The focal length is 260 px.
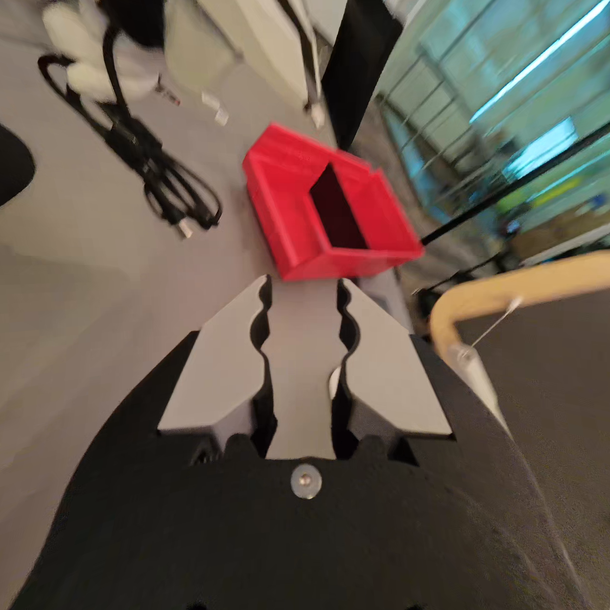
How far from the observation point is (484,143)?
4.260m

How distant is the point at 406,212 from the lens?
2.962m

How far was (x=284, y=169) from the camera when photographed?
432mm

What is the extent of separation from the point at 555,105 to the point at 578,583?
734.1cm

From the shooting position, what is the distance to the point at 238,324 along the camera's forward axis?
0.314 feet

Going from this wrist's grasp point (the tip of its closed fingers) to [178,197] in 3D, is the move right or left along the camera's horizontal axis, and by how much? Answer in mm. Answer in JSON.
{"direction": "left", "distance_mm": 91}

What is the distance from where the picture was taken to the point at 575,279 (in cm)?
27.0

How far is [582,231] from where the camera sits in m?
4.382

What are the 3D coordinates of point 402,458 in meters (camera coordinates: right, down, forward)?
(0.024, 0.037, 0.063)

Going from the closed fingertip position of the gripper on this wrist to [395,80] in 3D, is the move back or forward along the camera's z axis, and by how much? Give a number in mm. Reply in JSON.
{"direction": "forward", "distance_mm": 3998}

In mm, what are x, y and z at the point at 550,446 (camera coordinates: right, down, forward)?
(216, 124, 225)

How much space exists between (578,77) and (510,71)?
1167 mm

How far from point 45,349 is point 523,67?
6894mm

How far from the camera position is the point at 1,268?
21.0cm

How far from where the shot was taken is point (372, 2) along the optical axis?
2.713 ft

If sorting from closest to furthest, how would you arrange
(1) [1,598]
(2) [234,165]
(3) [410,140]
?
(1) [1,598] < (2) [234,165] < (3) [410,140]

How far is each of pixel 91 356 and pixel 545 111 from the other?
24.451 ft

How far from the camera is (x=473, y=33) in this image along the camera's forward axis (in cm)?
383.9

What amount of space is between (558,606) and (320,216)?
50.2 cm

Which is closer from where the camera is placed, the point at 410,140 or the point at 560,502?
the point at 560,502

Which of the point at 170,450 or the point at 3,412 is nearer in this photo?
the point at 170,450

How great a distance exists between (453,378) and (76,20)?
232 mm

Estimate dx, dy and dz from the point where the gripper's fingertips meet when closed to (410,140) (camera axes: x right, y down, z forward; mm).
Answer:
(1609, -2492, 3758)

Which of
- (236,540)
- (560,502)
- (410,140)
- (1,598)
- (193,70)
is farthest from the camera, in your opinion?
(410,140)

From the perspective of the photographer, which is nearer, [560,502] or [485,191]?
[560,502]

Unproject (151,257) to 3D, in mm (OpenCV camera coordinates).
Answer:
(-172, -53, 286)

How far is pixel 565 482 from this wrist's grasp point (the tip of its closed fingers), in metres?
0.282
